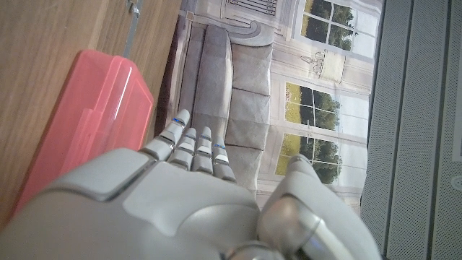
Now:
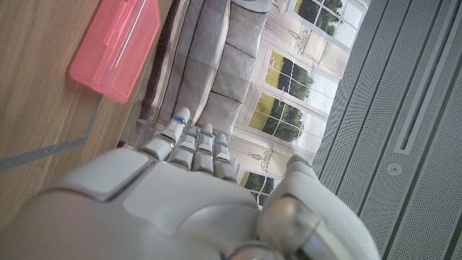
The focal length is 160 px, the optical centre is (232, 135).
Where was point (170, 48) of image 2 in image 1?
[171, 108]
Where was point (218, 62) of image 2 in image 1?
[227, 111]
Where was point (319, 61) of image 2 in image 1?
[341, 80]
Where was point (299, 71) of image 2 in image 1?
[321, 98]
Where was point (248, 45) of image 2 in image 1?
[258, 84]
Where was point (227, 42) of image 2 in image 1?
[234, 87]
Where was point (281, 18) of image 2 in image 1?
[289, 46]
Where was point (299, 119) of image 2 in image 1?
[335, 153]
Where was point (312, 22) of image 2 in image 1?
[324, 41]
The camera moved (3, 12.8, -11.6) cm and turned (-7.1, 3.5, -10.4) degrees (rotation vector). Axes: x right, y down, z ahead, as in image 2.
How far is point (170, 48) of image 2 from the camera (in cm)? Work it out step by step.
Same point in image 1: (171, 108)
Lens distortion: small, but non-square pixels can throw off triangulation
Depth by eye ≈ 62.5 cm
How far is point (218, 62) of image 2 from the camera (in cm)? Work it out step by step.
Same point in image 1: (227, 111)
Lens distortion: small, but non-square pixels can throw off triangulation
Depth by eye ≈ 66.4 cm
